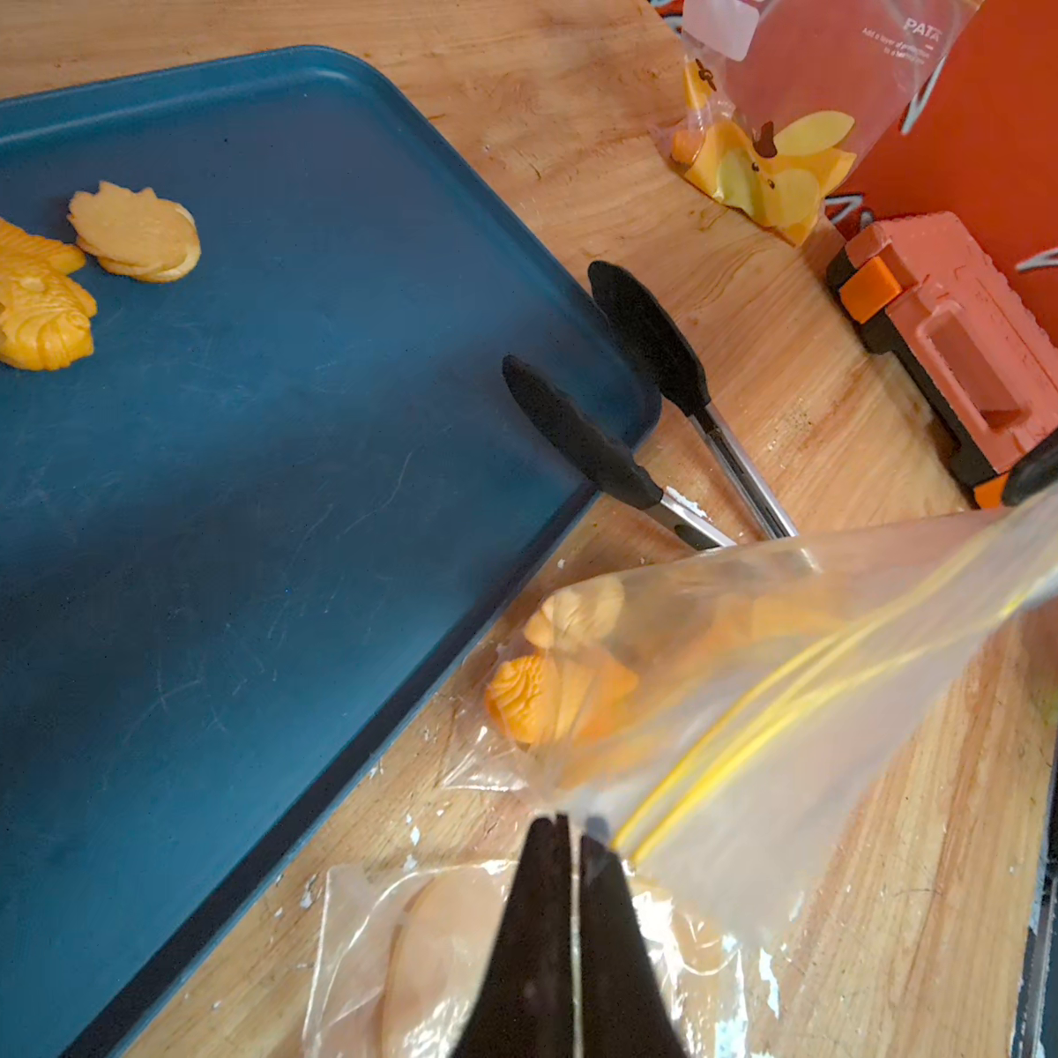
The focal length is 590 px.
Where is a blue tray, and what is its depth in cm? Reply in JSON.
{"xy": [105, 597], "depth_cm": 19.2}
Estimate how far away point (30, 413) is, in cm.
20.3
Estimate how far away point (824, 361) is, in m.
0.46
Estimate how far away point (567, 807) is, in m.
0.15
